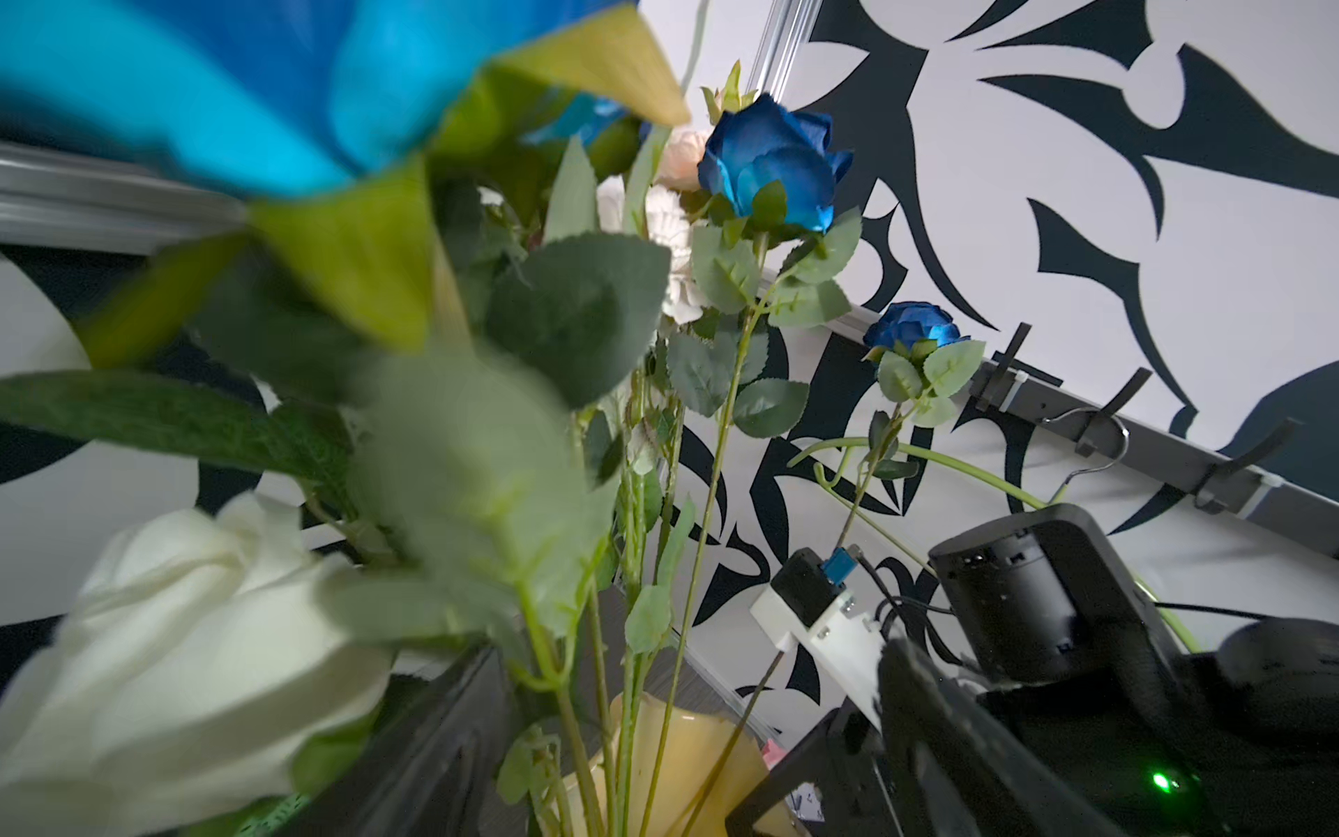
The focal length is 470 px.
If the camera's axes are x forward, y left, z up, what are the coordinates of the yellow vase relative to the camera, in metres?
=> (0.278, -0.011, -0.185)
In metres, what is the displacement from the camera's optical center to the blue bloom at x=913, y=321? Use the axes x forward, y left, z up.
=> (0.358, -0.177, 0.059)
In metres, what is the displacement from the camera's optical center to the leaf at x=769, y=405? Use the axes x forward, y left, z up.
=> (0.242, -0.045, -0.001)
